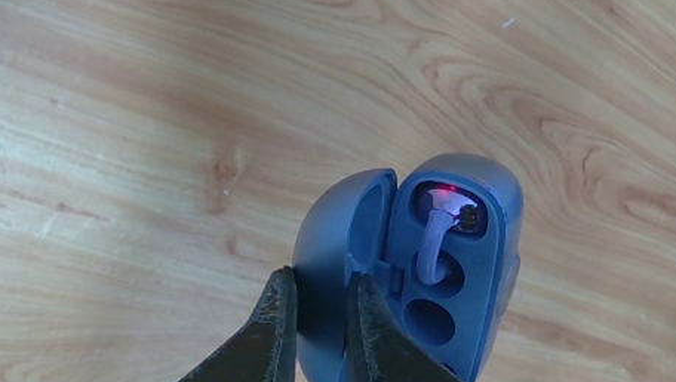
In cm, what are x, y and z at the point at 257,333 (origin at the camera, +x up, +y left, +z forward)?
(-2.3, 1.3, 10.2)

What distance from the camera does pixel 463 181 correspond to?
5.40 inches

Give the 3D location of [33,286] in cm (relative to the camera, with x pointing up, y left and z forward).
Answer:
(-4.2, 13.3, 27.5)

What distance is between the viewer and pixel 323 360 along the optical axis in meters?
0.143

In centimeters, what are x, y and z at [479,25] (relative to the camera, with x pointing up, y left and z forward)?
(8.0, -6.9, 31.6)

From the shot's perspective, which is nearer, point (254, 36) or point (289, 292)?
point (289, 292)

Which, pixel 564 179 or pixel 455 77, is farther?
pixel 564 179

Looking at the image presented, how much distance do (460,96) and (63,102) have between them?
0.605ft

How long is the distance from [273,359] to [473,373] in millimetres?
79

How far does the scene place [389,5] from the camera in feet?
0.972

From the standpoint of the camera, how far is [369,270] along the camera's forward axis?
0.145 m

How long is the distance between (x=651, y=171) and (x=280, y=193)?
228 millimetres

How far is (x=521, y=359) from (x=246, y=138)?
22.2 centimetres

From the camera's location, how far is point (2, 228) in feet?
0.866

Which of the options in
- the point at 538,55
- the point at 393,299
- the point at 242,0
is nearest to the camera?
the point at 393,299

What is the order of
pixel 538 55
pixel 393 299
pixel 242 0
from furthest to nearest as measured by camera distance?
pixel 538 55 → pixel 242 0 → pixel 393 299

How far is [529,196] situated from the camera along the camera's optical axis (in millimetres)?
356

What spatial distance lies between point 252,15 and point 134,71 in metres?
0.055

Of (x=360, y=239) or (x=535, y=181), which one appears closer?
(x=360, y=239)

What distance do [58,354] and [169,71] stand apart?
0.138 metres

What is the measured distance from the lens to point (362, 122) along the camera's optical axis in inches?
12.13

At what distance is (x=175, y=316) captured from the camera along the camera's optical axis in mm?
302

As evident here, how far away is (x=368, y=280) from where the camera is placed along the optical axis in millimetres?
136
